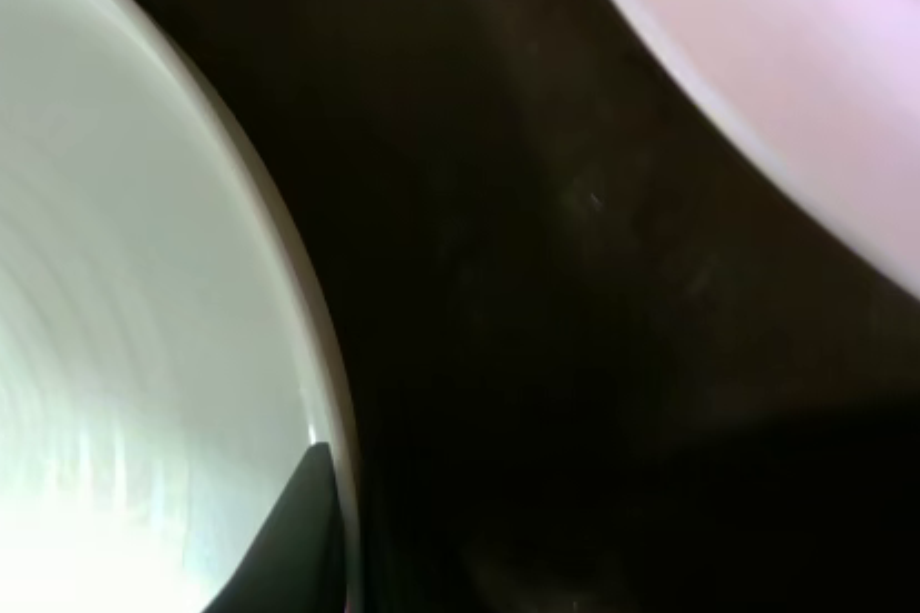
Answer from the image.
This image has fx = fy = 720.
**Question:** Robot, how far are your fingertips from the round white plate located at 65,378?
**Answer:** 56 mm

